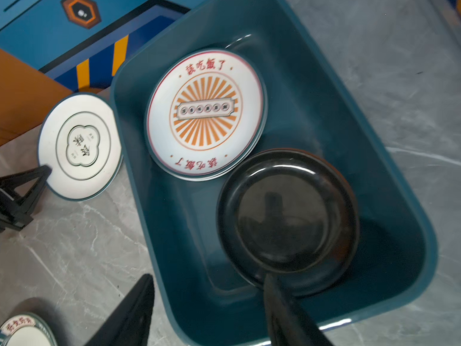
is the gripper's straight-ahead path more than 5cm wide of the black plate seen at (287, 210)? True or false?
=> True
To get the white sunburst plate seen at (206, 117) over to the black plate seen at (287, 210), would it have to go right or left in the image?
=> Right
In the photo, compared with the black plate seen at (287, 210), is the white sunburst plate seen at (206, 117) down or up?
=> Up
